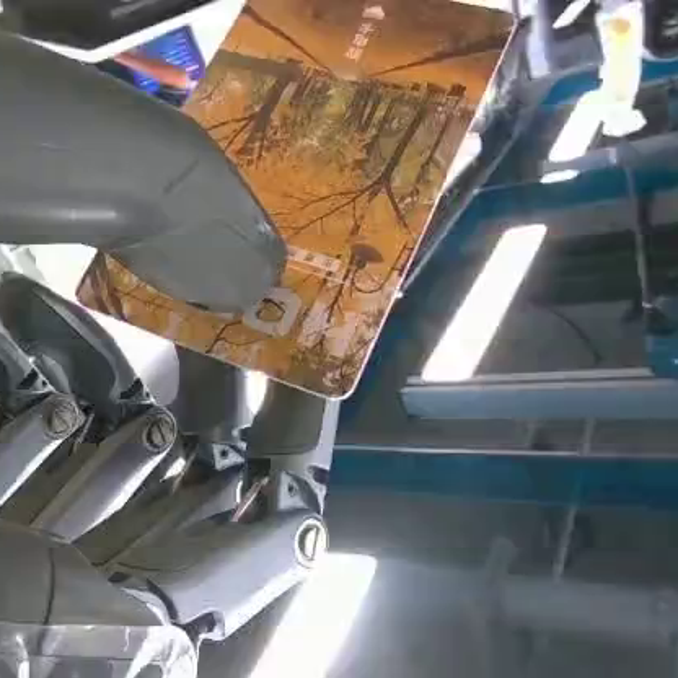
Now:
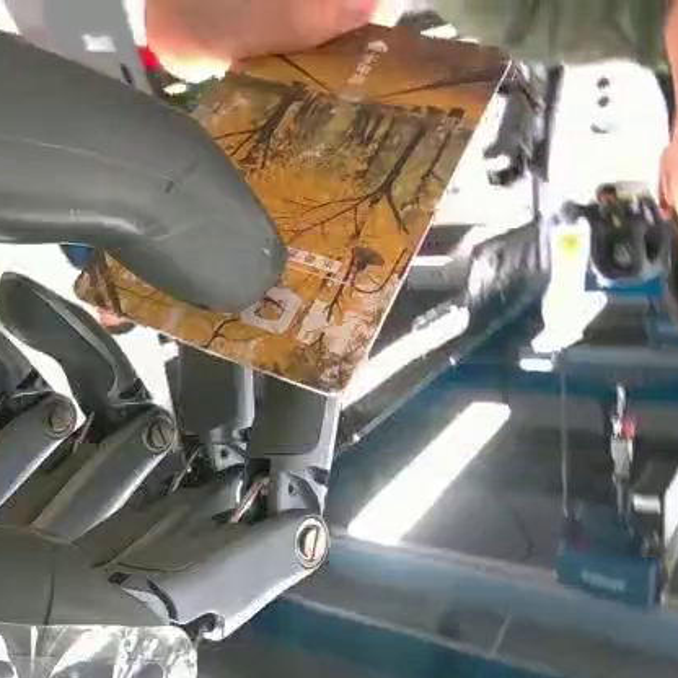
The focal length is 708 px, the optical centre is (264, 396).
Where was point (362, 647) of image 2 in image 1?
[470, 478]
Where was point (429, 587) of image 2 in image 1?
[516, 411]
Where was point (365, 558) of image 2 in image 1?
[445, 397]
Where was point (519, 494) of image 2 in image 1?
[572, 307]
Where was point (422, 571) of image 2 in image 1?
[504, 397]
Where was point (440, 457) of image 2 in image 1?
[490, 288]
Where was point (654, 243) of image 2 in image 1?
out of view
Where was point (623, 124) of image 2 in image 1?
out of view
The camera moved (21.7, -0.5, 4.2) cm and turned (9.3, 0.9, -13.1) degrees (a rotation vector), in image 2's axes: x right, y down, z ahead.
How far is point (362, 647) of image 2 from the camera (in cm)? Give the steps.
Same point in image 1: (470, 478)
Lens distortion: small
Corrected for the turn = (470, 478) rotated by (-9.3, -0.9, 13.1) degrees = (428, 642)
Disparity in x = 428 − 362 = 66 px
Pixels from centre = 428 − 264 = 164 px
Depth = (focal length × move right − pixels from centre × move ahead) / disparity = (708 × 21.7 − 164 × 4.2) / 66 = (15363.6 − 688.8) / 66 = 14674.8 / 66 = 222.3 cm
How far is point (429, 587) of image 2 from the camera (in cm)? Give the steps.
Same point in image 1: (516, 411)
Lens distortion: small
Corrected for the turn = (516, 411) rotated by (-9.3, -0.9, 13.1) degrees = (486, 583)
Disparity in x = 486 − 429 = 57 px
Pixels from centre = 486 − 264 = 222 px
Depth = (focal length × move right − pixels from centre × move ahead) / disparity = (708 × 21.7 − 222 × 4.2) / 57 = (15363.6 − 932.4) / 57 = 14431.2 / 57 = 253.2 cm
